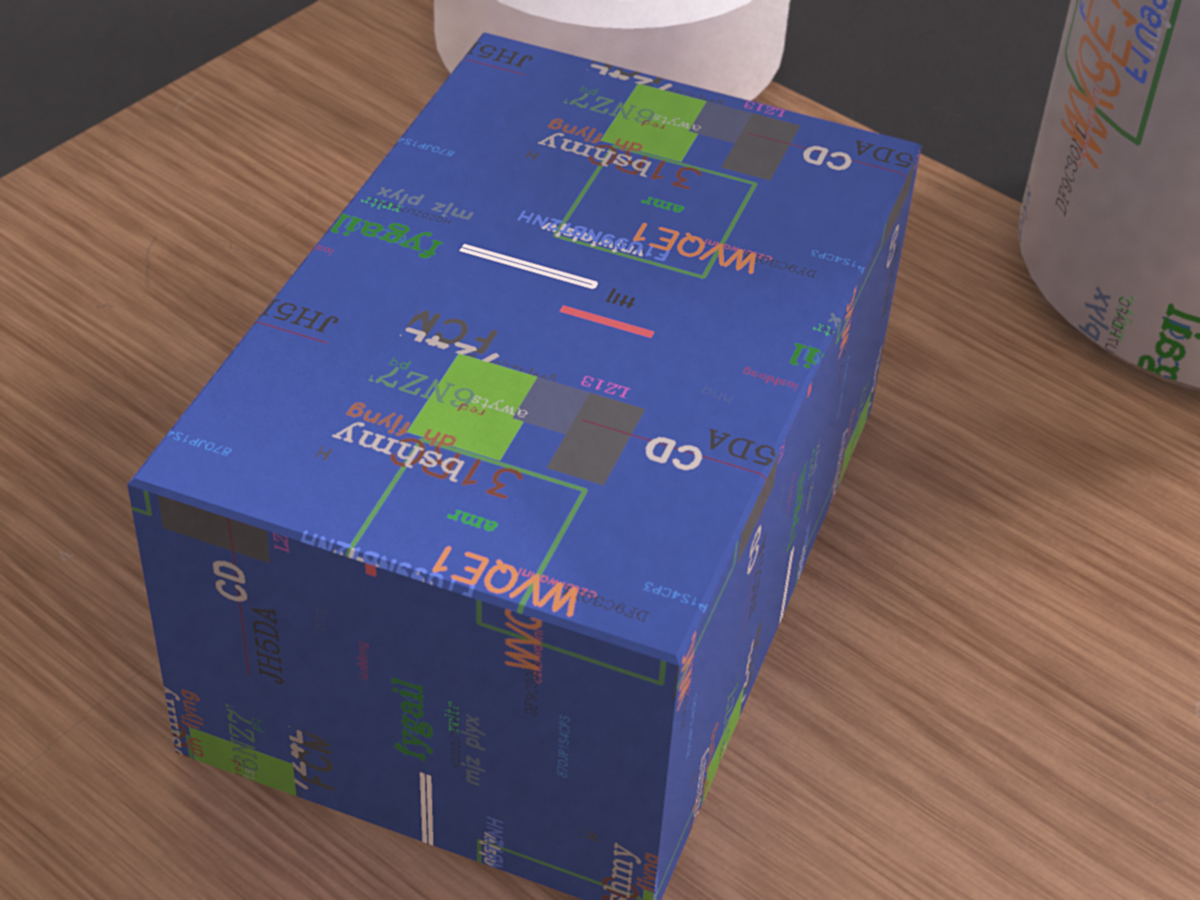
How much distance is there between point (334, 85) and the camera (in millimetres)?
443

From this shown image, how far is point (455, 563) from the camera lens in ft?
0.86

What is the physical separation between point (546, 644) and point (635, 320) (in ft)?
0.20

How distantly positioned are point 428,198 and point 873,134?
76mm

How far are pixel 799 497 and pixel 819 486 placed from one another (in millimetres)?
21

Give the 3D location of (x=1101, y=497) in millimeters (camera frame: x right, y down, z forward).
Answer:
(91, 9, 363)

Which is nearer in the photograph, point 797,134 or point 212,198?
point 797,134

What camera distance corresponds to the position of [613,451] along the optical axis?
278mm

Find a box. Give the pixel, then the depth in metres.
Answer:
[528, 465], 0.275 metres

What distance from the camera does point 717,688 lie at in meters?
0.29

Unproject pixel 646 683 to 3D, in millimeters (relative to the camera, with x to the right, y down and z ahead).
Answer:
(6, 30, 258)

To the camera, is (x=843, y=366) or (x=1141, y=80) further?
(x=1141, y=80)

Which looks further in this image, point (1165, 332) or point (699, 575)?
point (1165, 332)

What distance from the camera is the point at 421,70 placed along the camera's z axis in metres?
0.45

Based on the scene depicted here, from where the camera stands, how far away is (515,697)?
270 millimetres

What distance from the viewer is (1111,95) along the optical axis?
1.165ft

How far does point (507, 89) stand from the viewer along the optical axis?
0.34 metres

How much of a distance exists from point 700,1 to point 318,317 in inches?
5.93
